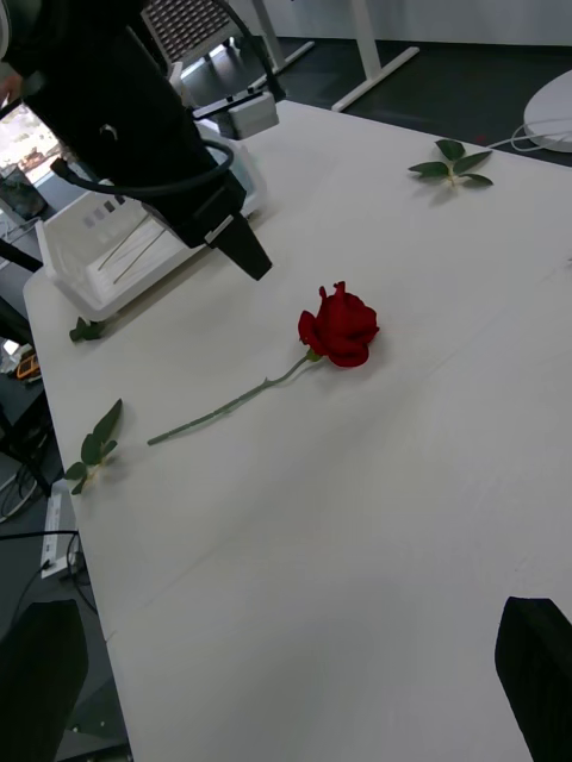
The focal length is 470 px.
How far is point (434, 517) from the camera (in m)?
0.385
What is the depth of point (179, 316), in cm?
71.1
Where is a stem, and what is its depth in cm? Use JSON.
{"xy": [267, 382], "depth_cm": 55.1}
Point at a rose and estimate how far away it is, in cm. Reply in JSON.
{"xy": [342, 329], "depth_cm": 48.9}
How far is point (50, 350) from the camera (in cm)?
81.9
